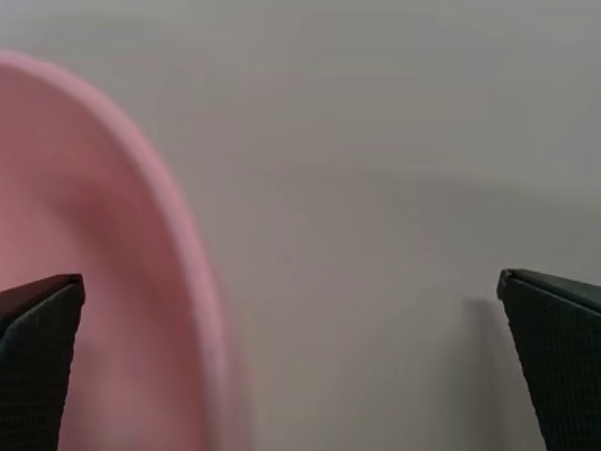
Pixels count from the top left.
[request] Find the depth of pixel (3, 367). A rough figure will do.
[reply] Around 3 in.
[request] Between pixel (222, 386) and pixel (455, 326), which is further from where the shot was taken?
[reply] Pixel (455, 326).
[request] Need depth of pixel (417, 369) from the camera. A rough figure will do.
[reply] Around 4 in.
